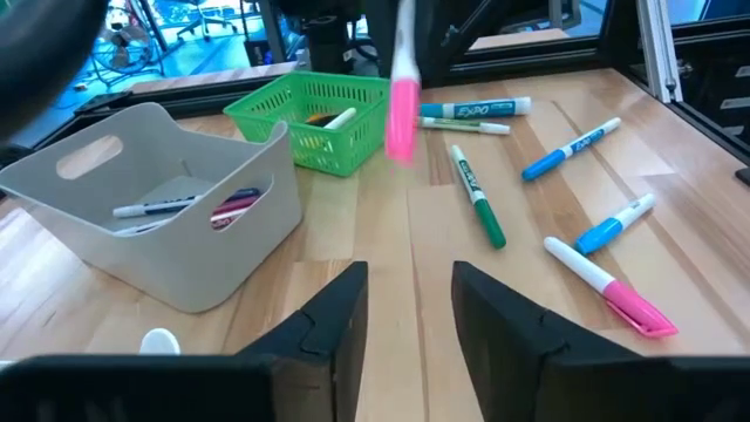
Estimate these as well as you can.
Query: Is the sign of range_to(the pink-capped marker @ <404, 70>) minus range_to(the blue-and-white marker @ <500, 107>) positive or negative?
Result: negative
Query: Seen through the front of a slide of this image, which side holds the grey bin @ <185, 261>, right or left?
Result: left
Query: With a left-right mirroring error, which side of the gripper would the blue-and-white marker @ <500, 107> show up on in the camera image, left or right?
Result: left
Query: Would the NumPy slice img[:, :img.shape[1] // 2] include the grey bin @ <185, 261>?
Result: yes
Query: Which half of the picture would contain the blue-and-white marker @ <500, 107>, left or right, after a flip that keeps the left and right edges where they are?
Result: right
